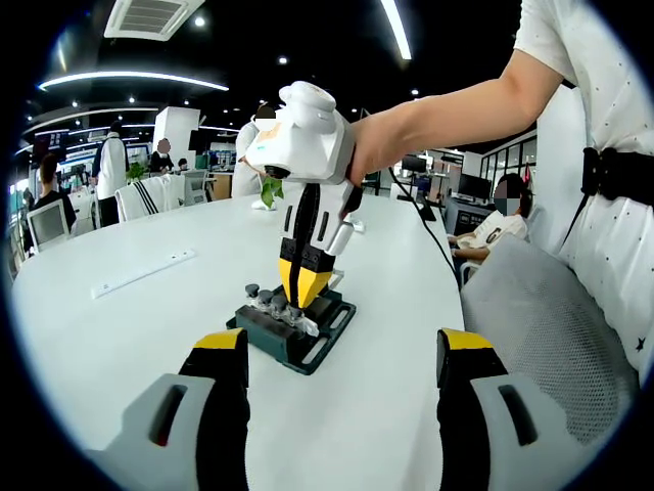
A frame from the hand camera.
Figure out the depth difference between the point at (469,288) and the closer dark metal vise @ (329,329)
Round it. Tell me briefly. -> My estimate is 4 inches.
How far does the point at (370,400) lie from the point of view of this shot? Round it. Tell me briefly. -> 7 inches from the camera.
Please tell me the depth of the point at (463,105) as seen from the camera. Round it. Tell me briefly. -> The camera is 6 inches from the point at (463,105).
Estimate depth: the point at (478,318). Round it. Tell me briefly. -> About 12 inches.
What's the z-distance of the point at (465,251) from the camera? Round it. Tell me briefly. -> I'd estimate 41 inches.
Tell me how far into the scene the point at (293,182) sits, measured from the camera. Round it. Tell me briefly. -> Maybe 9 inches.
